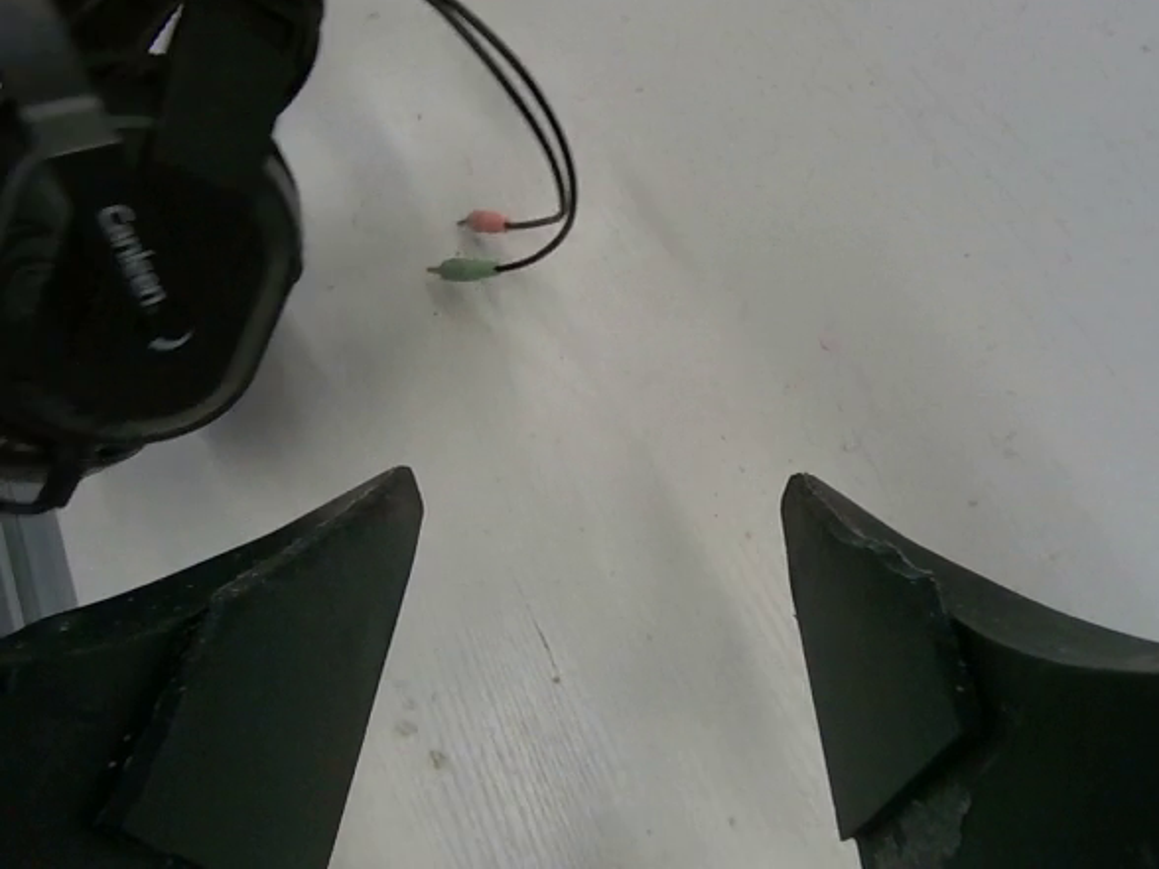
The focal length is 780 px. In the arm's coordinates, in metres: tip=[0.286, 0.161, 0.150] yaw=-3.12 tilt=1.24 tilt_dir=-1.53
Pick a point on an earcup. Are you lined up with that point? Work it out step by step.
Earcup: at (148, 288)
Where the gripper would land if lowered straight down: (637, 584)
Error right in the picture ~ -0.105 m
Error up in the picture ~ 0.049 m
Picture right, in the arm's axes = (cos(yaw), sin(yaw)) = (cos(-3.12), sin(-3.12)) = (-1.000, -0.022)
Picture up, in the arm's axes = (-sin(yaw), cos(yaw)) = (0.022, -1.000)
Move = error right * picture right + error up * picture up = -0.105 * (-1.000, -0.022) + 0.049 * (0.022, -1.000) = (0.106, -0.047) m
Target = tip + move = (0.286, 0.161) + (0.106, -0.047) = (0.392, 0.114) m
Distance to move = sqrt(0.106**2 + (-0.047)**2) = 0.116 m
Lined up (within 0.02 m)? 0.116 >= 0.02, so no
